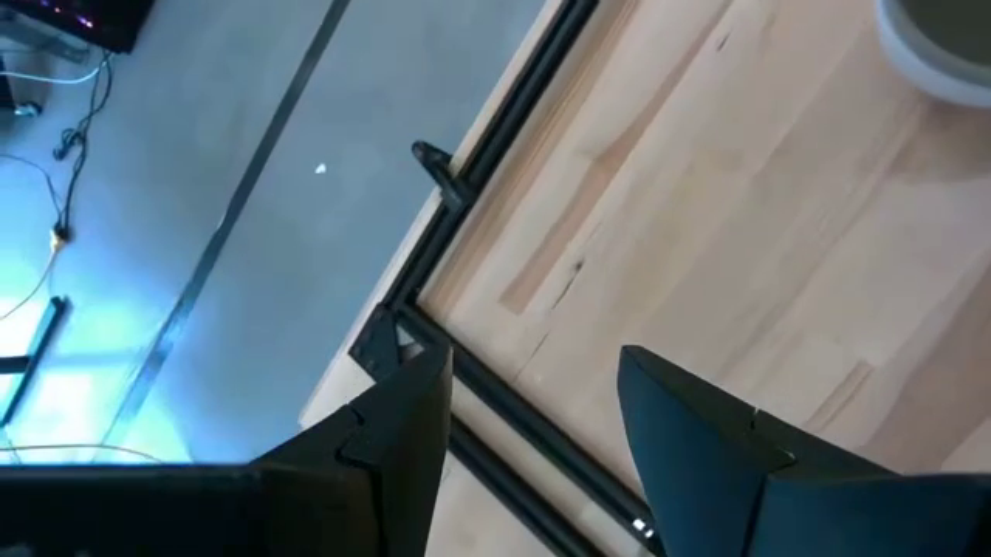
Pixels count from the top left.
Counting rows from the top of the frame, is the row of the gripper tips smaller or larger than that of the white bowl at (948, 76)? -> Larger.
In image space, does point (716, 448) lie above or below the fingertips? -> Below.
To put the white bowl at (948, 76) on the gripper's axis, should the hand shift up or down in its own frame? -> Up.
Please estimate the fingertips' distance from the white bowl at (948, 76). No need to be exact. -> Approximately 29 cm.
